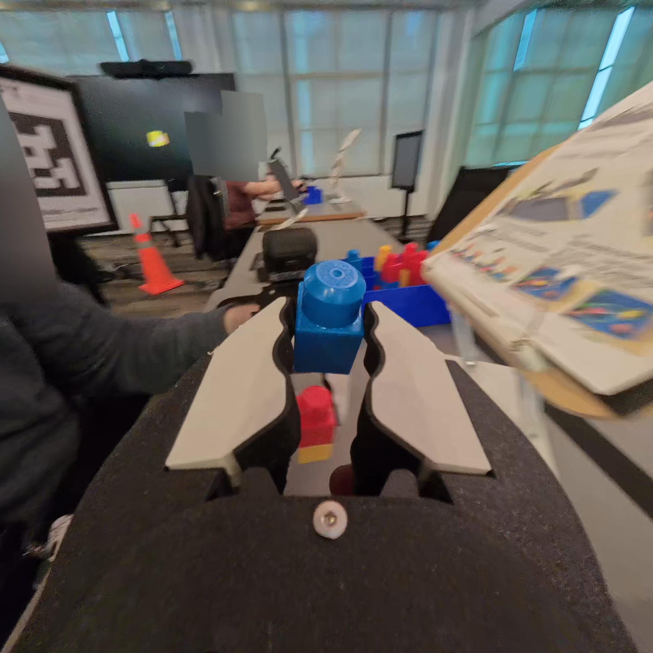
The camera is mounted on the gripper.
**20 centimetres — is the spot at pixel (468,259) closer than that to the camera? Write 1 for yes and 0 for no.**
0

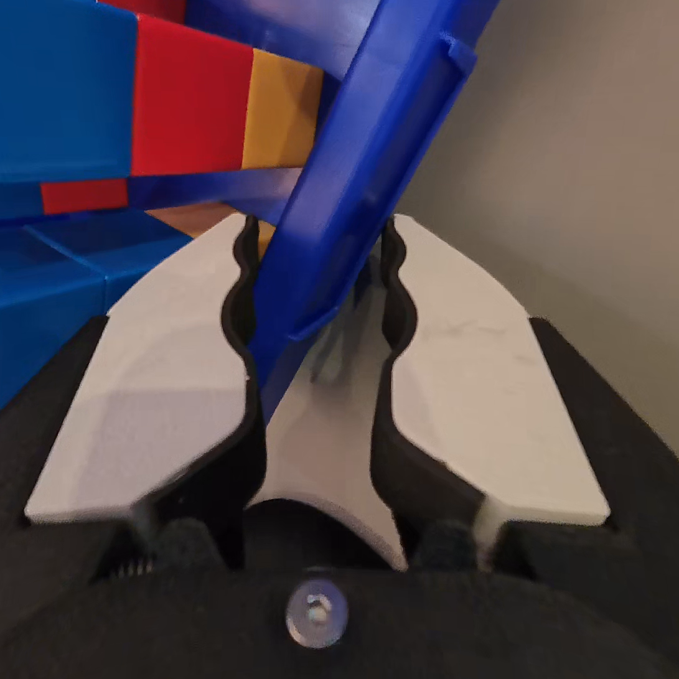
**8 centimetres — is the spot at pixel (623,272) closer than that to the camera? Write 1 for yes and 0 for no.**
0

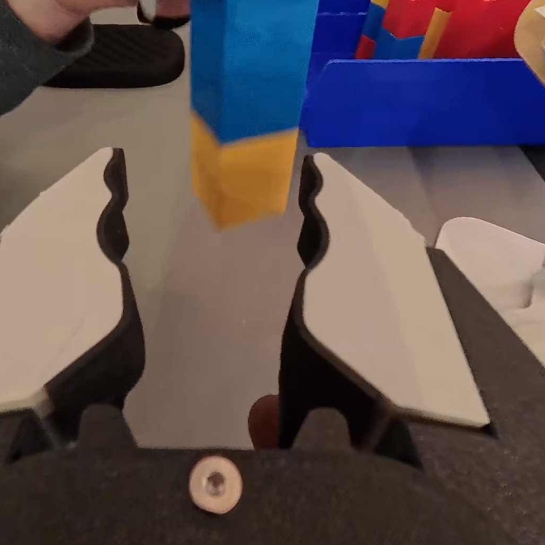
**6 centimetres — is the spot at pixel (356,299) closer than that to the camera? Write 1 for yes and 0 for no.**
0

